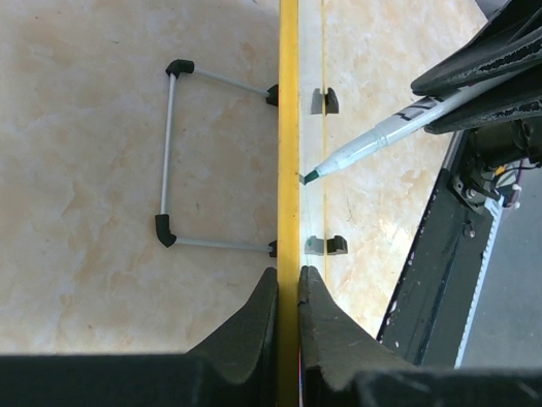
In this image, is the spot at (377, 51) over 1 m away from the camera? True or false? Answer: False.
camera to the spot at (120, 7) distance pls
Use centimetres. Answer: Depth: 37.2 cm.
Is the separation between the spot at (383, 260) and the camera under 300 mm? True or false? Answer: False.
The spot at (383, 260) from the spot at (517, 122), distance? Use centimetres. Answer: 25.7 cm
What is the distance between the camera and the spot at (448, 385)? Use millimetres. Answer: Approximately 34 mm.
